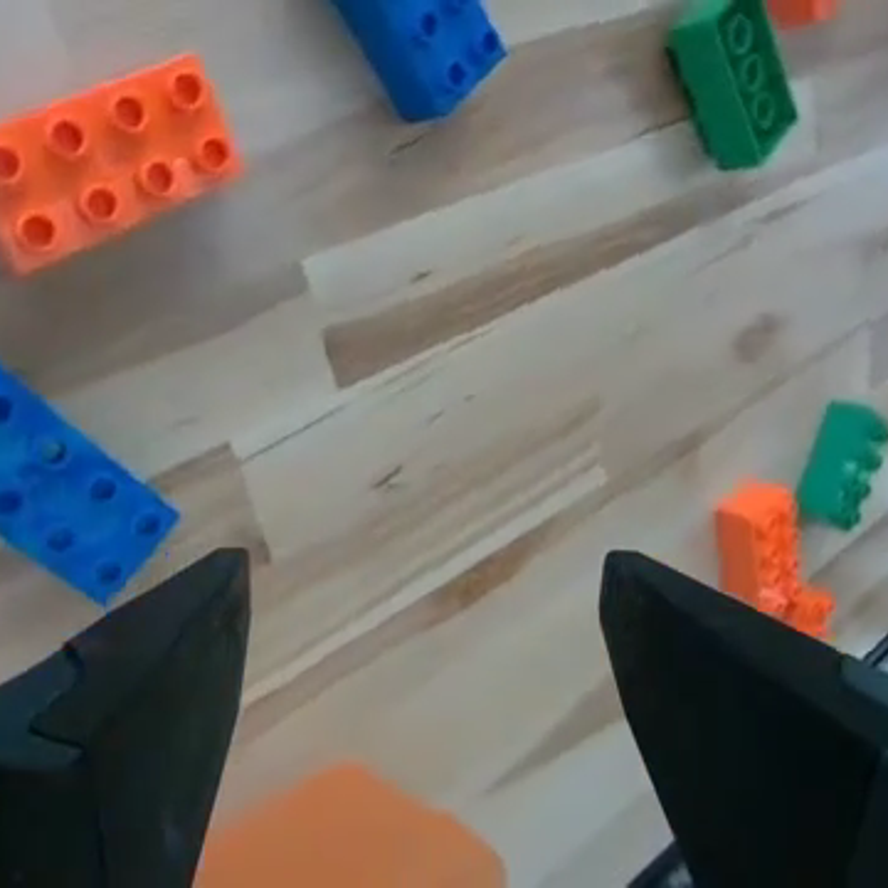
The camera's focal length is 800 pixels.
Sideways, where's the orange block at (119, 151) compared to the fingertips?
Left: 7.1 cm
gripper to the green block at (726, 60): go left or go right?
Right
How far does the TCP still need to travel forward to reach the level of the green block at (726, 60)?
24.2 cm
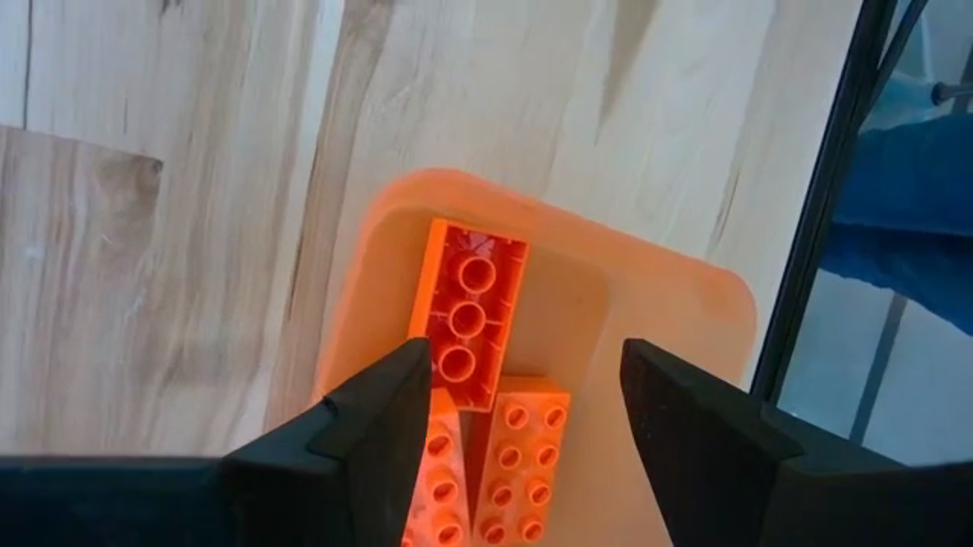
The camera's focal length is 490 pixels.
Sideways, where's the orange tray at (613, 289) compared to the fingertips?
Right: 4.5 cm
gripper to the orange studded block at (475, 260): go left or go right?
Left
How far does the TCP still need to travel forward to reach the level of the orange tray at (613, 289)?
11.1 cm
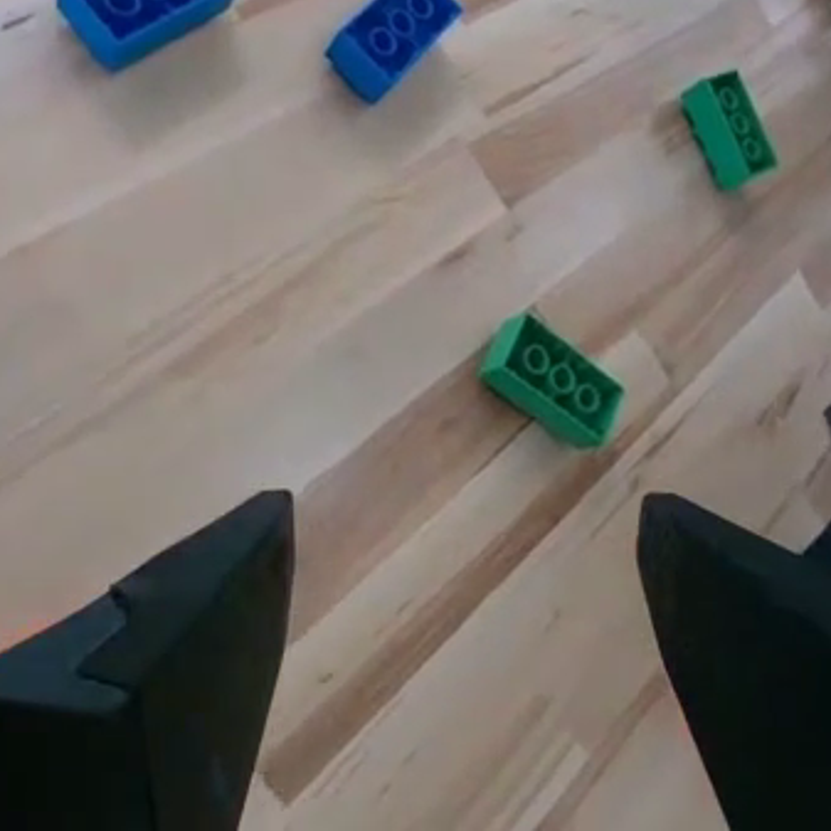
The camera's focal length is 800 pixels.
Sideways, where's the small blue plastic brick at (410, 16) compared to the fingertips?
Left: 1.0 cm
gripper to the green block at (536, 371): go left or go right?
Right
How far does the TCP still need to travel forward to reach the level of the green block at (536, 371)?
25.1 cm
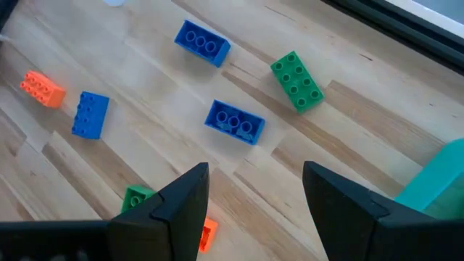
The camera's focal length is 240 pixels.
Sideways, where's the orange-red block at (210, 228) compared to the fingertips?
Left: 4.1 cm
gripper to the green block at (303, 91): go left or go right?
Right
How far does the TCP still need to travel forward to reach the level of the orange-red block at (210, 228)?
12.3 cm
